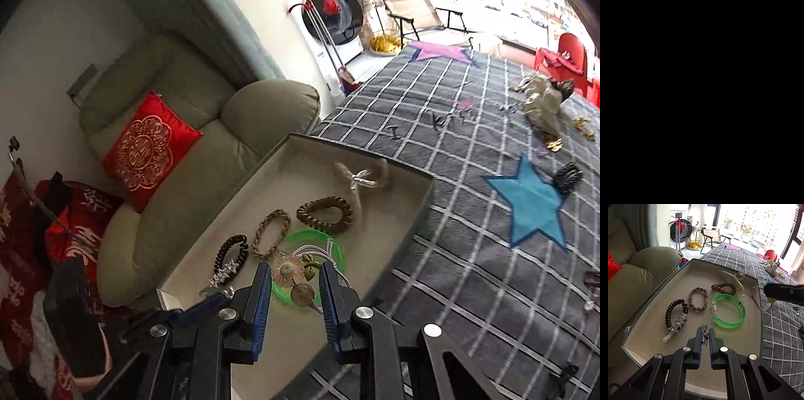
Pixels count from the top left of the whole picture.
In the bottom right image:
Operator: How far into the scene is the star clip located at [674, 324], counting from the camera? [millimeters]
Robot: 141mm.
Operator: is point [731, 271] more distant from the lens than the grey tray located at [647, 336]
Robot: Yes.
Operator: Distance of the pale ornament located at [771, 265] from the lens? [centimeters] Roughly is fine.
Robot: 38cm.
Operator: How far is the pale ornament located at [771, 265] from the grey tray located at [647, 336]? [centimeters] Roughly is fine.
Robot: 58cm.
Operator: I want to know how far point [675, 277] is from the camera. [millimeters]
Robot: 208mm.
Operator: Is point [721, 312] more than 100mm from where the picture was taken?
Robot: Yes.
